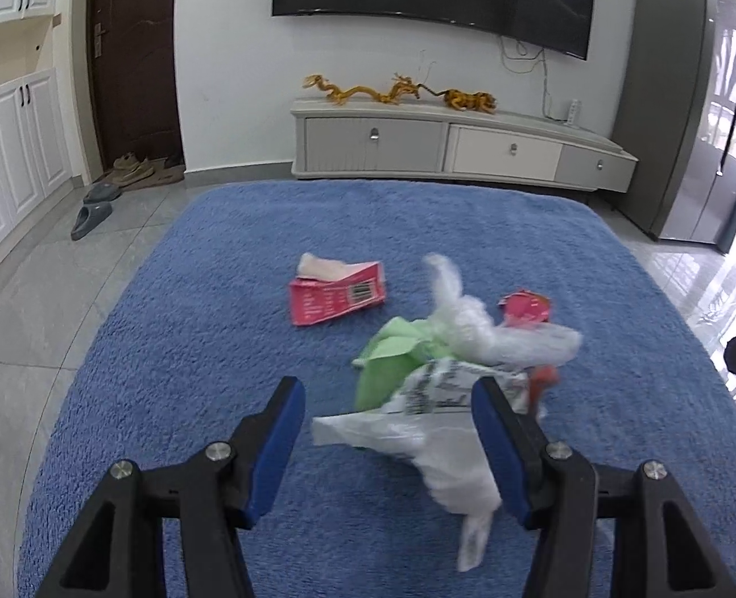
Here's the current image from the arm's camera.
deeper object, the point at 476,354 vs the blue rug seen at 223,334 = blue rug seen at 223,334
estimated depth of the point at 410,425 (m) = 0.158
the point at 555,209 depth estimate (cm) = 42.7
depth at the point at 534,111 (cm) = 151.1
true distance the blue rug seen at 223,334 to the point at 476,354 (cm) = 18.1
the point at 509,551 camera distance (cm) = 13.6
